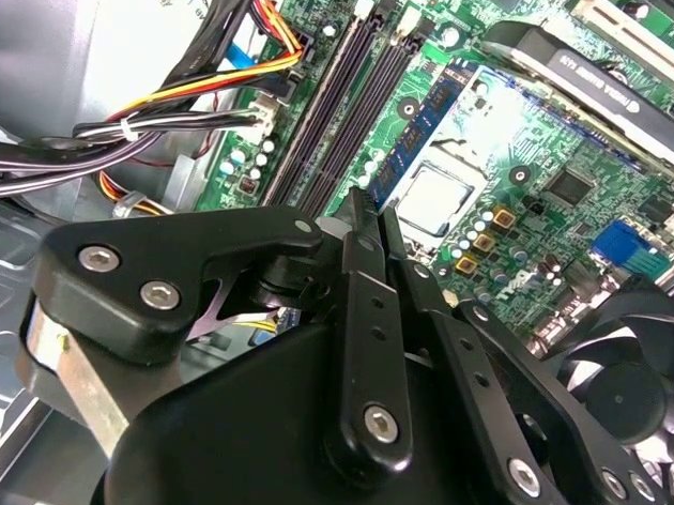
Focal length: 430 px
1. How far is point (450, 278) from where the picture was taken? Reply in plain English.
It's 10.9 inches away.
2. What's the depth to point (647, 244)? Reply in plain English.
Roughly 9.3 inches.
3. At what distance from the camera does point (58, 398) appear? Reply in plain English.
Roughly 3.2 inches.
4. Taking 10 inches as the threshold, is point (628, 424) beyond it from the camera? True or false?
false
